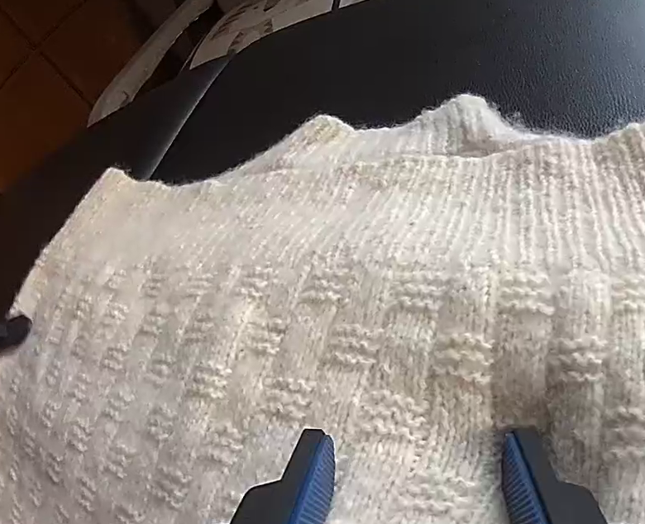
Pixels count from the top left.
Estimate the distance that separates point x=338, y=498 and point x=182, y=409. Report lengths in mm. 72 mm
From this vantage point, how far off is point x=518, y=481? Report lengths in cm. 9 cm
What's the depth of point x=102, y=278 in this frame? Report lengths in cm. 25 cm
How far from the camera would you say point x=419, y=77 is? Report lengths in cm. 28 cm
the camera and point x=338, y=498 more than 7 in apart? no
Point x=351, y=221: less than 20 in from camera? yes
